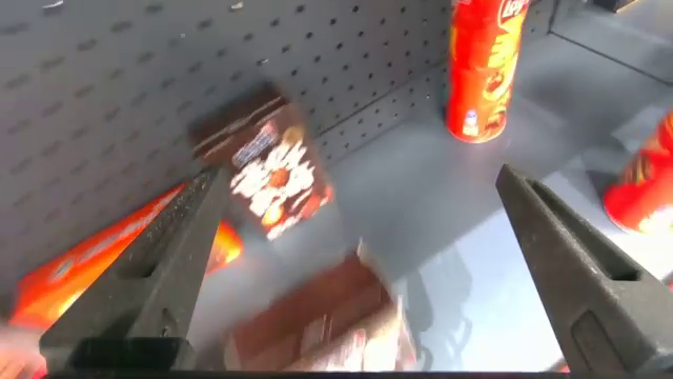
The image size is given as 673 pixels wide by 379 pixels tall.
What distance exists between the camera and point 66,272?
12.20 inches

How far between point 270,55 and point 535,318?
1.046 ft

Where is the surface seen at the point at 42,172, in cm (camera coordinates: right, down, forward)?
(-23.2, -1.9, 27.1)

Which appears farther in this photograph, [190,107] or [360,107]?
[360,107]

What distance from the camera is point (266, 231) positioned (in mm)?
381

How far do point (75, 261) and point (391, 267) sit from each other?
29.5 centimetres

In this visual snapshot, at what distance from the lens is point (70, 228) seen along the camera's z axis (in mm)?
317

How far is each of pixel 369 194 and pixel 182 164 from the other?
0.199 m

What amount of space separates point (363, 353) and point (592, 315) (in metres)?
0.131

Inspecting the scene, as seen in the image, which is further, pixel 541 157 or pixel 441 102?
pixel 441 102

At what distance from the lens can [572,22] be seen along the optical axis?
19.15 inches

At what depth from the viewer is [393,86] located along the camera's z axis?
15.65 inches

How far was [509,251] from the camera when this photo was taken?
32.4 centimetres

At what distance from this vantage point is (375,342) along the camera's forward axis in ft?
0.604

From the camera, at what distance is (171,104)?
0.288 metres

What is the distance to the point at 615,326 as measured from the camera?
0.067m

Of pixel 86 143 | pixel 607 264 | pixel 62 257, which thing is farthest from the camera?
pixel 62 257

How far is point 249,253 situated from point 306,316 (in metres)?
0.228

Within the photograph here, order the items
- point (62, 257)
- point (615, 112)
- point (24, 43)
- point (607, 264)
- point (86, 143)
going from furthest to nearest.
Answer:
point (615, 112) > point (62, 257) > point (86, 143) > point (24, 43) > point (607, 264)

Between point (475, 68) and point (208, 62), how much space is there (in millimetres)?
238

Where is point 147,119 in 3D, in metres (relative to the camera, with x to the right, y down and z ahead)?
(-0.157, -0.064, 0.286)

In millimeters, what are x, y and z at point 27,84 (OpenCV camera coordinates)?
(-205, -74, 228)

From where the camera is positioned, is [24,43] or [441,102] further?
[441,102]
